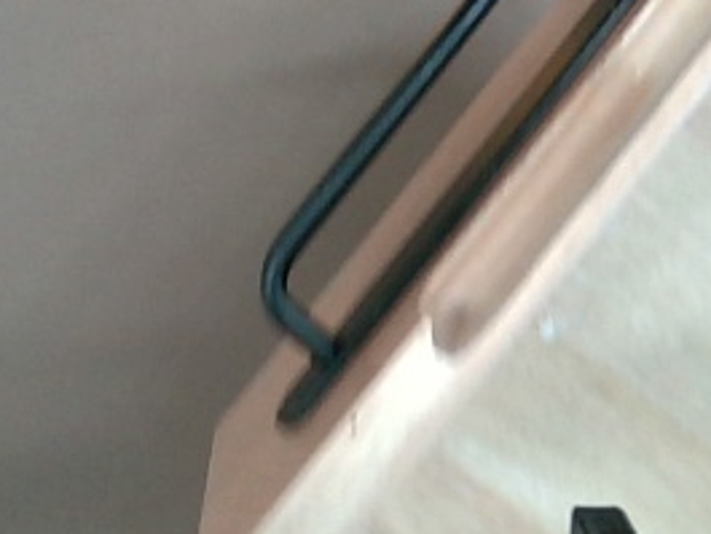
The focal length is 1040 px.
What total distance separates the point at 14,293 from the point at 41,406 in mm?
59

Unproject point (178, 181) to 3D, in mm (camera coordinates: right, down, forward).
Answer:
(-90, -44, 524)

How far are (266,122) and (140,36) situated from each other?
76 millimetres

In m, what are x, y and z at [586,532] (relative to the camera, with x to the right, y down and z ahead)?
(0.031, 0.035, 0.144)

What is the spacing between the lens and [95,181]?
52.0cm

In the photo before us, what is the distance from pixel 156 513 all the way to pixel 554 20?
0.34 metres

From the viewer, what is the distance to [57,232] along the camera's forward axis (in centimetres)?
52.3

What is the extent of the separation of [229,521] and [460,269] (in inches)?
3.36

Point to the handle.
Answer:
[419,84]

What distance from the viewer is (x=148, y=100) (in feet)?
1.70

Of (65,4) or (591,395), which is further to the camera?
(65,4)

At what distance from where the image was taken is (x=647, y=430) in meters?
0.36

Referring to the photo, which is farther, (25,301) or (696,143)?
(25,301)

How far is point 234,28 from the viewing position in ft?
1.69

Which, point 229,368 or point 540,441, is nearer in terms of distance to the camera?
point 540,441

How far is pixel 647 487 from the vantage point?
0.36 metres

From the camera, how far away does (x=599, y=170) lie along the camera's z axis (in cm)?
21.9

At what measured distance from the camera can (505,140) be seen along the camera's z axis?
24.6 cm
